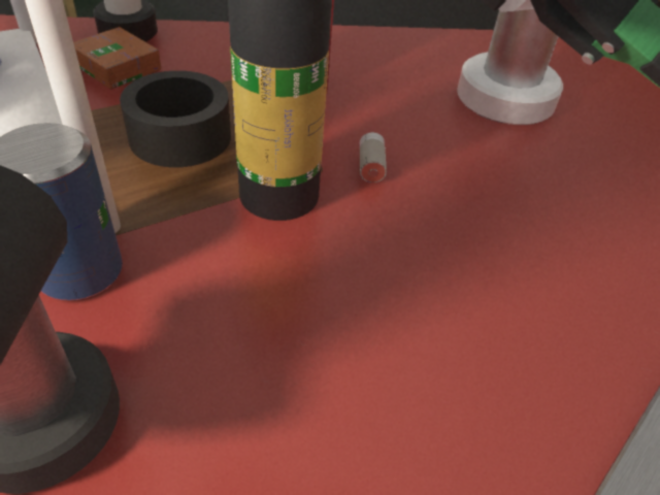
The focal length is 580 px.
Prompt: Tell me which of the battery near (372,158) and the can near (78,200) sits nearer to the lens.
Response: The can

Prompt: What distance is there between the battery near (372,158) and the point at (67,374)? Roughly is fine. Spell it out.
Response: Thirty-four centimetres

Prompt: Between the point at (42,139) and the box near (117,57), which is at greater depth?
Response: The box near (117,57)

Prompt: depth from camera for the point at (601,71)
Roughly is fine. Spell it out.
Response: Seventy-eight centimetres

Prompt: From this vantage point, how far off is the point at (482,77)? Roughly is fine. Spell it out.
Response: Sixty-seven centimetres

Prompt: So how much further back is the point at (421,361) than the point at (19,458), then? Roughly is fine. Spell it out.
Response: Eleven centimetres

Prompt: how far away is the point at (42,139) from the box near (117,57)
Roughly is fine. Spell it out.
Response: Thirty-two centimetres

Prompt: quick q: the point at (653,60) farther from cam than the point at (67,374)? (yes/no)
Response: No

